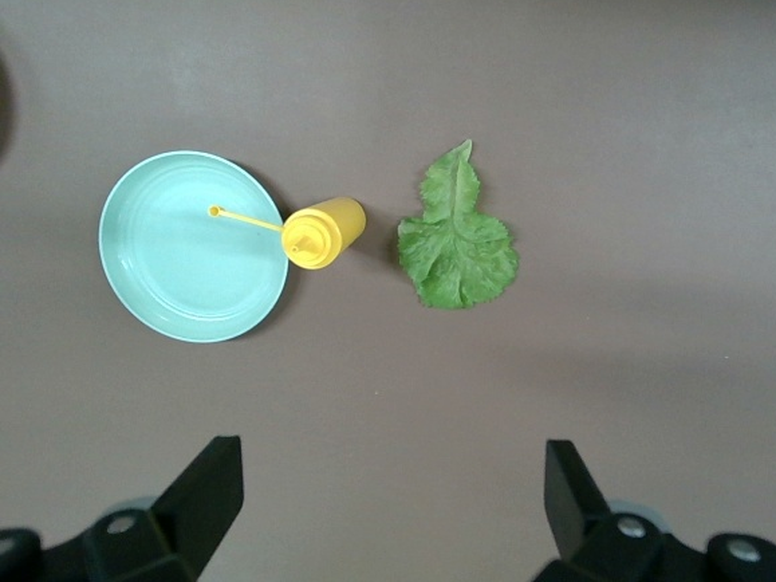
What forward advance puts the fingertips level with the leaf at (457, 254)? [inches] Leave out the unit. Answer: 14.7
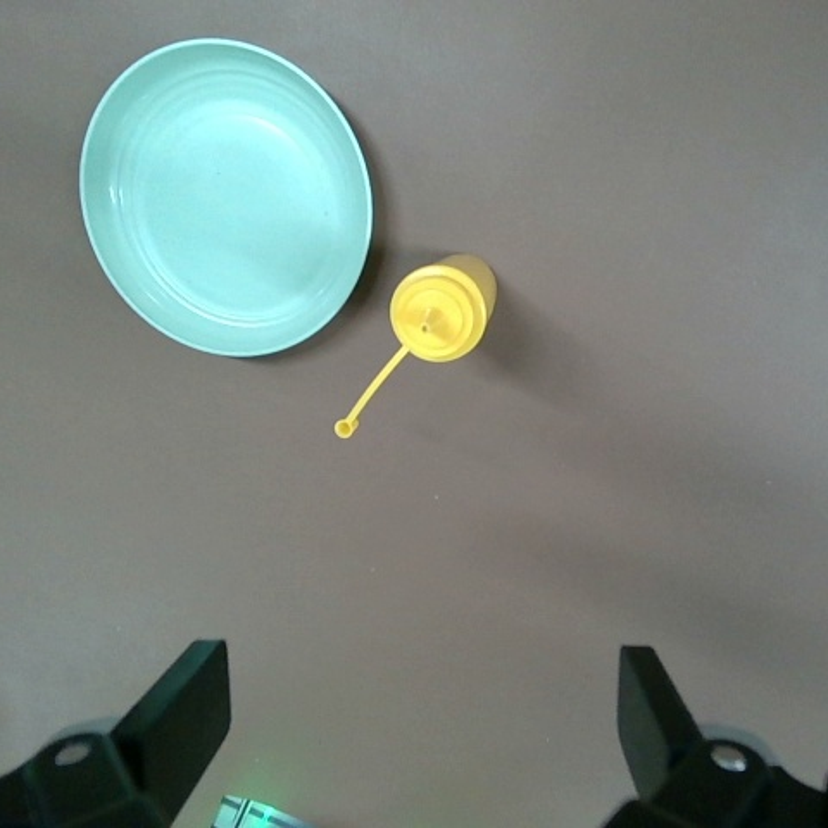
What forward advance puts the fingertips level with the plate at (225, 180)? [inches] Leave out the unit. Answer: 12.2
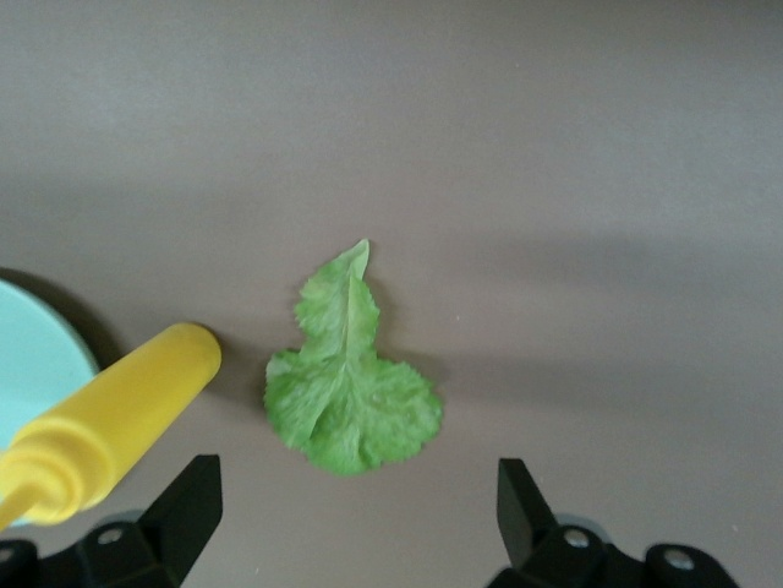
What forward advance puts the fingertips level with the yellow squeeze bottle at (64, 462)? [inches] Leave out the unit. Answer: 1.2
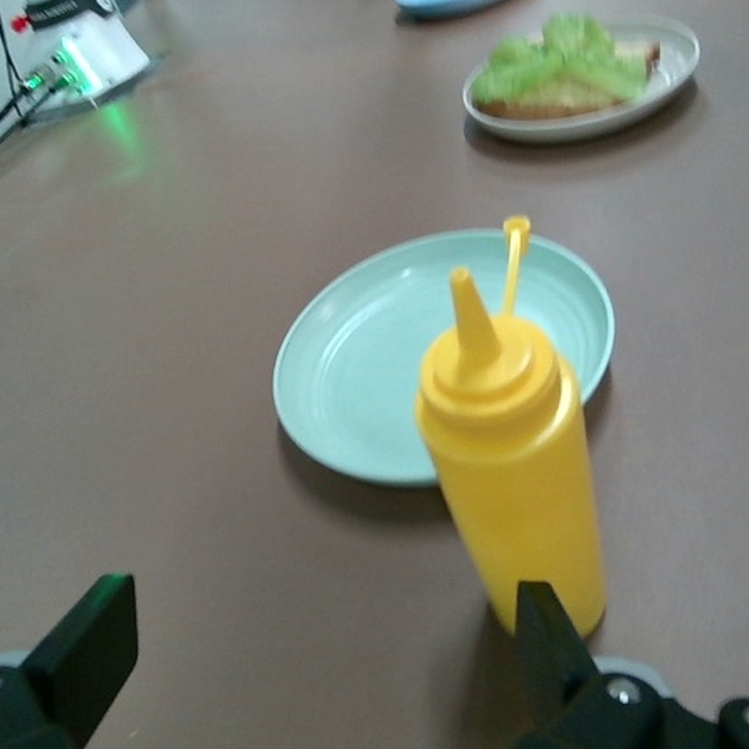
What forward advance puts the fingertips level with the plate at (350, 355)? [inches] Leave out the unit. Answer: 10.1
